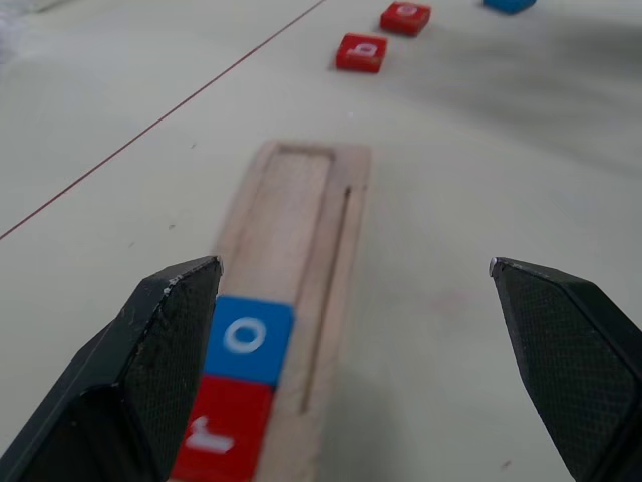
### I need to know: is the point at <251, 71> nearer the camera than the point at <378, 464> is?
Nope

### Along the viewing direction, how far away is the point at <21, 247>?
19.1 cm

### From this vantage point, how far off is the point at <264, 408>?
12.9 cm

### how far the point at <351, 77> from the point at <264, 408>
23.1 cm

### Find the real distance, not the image one, between the point at <130, 249> and the point at <595, 413>.
18.5 cm

### Does the point at <595, 413> appear closer to the camera than the point at <351, 77> in this picture?
Yep

### Kindly provide the distance between the point at <21, 247> and the point at <251, 71>.
18.9 cm

